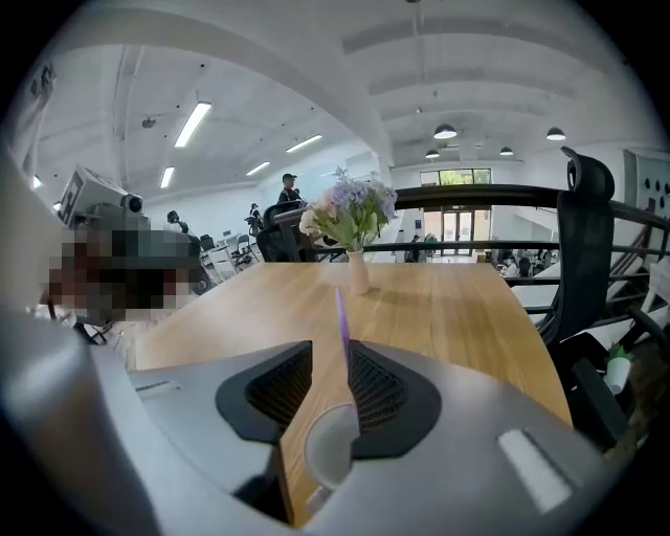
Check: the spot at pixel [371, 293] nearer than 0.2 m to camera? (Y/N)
N
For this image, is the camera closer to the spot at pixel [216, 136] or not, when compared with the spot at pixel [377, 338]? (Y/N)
N
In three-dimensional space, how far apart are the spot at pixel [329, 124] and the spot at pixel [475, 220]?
7.4 m
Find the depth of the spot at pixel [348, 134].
4.3 m
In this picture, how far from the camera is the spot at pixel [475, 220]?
5.8 m
